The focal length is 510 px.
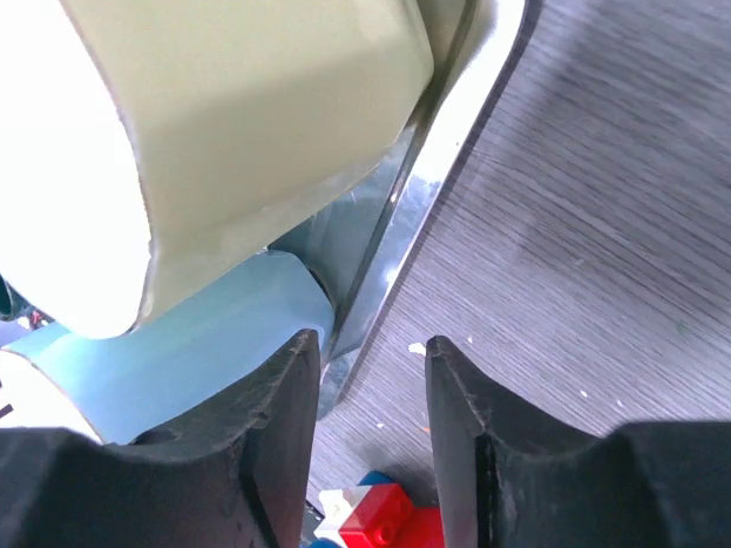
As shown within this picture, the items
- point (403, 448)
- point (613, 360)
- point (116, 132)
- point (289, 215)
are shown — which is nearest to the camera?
point (116, 132)

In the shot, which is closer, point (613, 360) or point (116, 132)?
point (116, 132)

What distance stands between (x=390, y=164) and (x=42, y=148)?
117mm

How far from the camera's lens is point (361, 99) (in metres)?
0.117

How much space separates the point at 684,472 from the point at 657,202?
0.406 ft

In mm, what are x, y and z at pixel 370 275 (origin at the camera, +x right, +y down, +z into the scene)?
(2, 1, 208)

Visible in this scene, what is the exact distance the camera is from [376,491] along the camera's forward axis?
9.93 inches

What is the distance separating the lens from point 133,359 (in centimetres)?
16.0

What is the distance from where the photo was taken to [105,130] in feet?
0.224

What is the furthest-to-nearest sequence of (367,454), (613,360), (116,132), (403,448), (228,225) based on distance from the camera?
(367,454) → (403,448) → (613,360) → (228,225) → (116,132)

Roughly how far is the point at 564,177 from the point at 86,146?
0.124 meters

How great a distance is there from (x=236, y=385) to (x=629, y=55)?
0.399ft

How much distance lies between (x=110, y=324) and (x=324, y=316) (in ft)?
0.431

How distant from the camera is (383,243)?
19.7cm

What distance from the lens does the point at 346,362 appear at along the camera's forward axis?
9.51 inches

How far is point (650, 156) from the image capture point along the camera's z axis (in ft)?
0.431

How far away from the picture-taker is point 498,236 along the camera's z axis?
0.169m

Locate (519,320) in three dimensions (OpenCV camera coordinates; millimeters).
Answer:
(55, 17, 179)

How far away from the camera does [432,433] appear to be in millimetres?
128

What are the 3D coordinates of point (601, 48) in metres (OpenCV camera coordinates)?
(0.060, -0.057, 0.127)

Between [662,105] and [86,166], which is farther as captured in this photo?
[662,105]

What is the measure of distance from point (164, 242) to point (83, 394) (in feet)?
0.310

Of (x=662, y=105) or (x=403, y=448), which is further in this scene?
(x=403, y=448)
